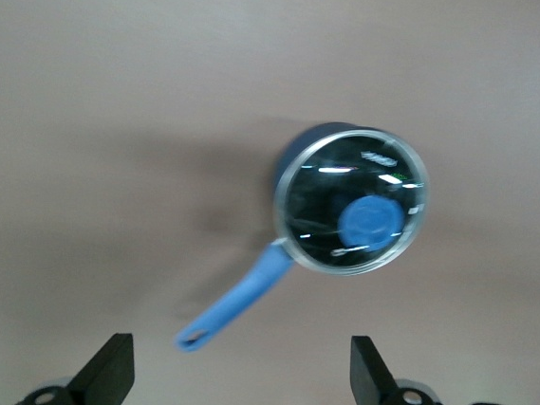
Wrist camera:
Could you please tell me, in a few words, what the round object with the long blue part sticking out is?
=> A blue pan with a glass lid
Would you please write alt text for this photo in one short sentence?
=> A blue pan with a clear lid sits on a plain beige surface, with two black gripper fingers at the bottom edge.
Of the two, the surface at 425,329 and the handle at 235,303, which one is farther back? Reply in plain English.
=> Depth comparison of the surface at 425,329 and the handle at 235,303: the farther is the surface at 425,329.
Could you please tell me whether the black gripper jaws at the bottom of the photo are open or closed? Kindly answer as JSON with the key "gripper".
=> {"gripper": "open"}
